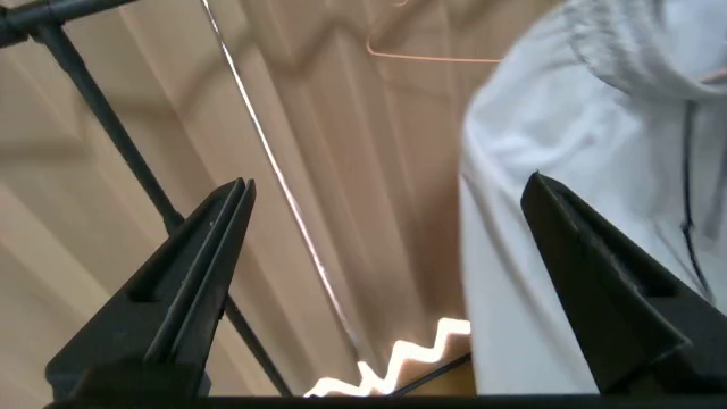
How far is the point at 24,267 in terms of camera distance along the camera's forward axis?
2.235ft

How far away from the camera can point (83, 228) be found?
2.120ft

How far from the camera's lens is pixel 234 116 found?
0.631m

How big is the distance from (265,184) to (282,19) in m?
0.293

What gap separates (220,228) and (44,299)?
33.87 inches

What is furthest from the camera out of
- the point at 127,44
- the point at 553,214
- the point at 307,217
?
the point at 307,217

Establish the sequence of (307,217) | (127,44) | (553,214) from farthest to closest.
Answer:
(307,217) > (127,44) > (553,214)

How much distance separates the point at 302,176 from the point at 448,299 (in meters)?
0.626

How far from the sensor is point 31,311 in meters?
0.720

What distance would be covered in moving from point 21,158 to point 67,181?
66 millimetres

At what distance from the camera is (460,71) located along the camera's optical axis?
2.512ft

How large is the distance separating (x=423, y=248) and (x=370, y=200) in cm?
21.4

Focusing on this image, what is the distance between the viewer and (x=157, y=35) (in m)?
0.566

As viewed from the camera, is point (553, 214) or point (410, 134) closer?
point (553, 214)

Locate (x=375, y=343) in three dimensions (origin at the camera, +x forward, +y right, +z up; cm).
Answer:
(105.0, 4.3, -40.5)

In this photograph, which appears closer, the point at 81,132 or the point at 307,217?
the point at 81,132

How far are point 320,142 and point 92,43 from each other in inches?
15.35

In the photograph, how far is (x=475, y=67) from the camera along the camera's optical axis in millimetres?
774

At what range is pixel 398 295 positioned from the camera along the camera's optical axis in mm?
1006

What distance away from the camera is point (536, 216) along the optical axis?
0.429 feet

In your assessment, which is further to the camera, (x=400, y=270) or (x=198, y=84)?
(x=400, y=270)

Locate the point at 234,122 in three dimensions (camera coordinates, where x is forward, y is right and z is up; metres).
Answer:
(0.639, -0.217, 0.136)

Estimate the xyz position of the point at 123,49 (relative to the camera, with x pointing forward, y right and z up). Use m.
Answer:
(0.566, -0.363, 0.232)
